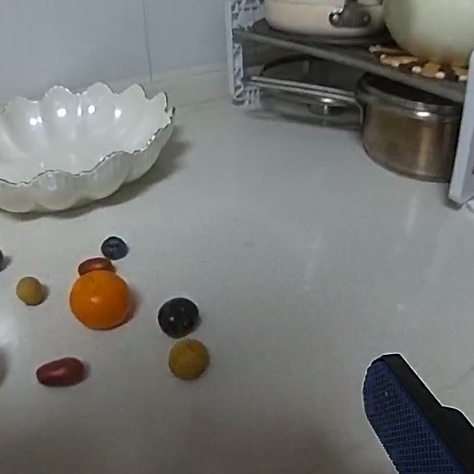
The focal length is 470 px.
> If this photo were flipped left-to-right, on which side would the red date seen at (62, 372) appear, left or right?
right
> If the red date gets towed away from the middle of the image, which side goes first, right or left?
left
